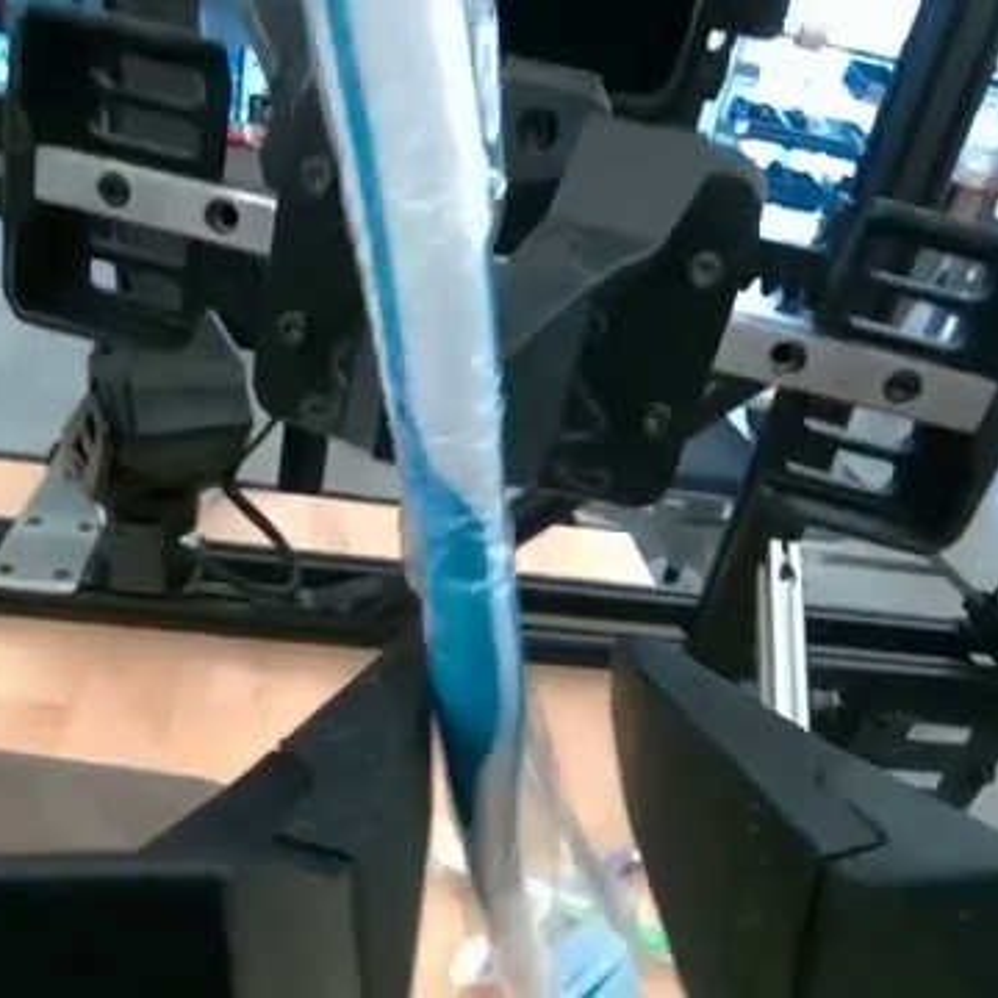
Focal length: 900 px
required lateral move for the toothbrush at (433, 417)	left
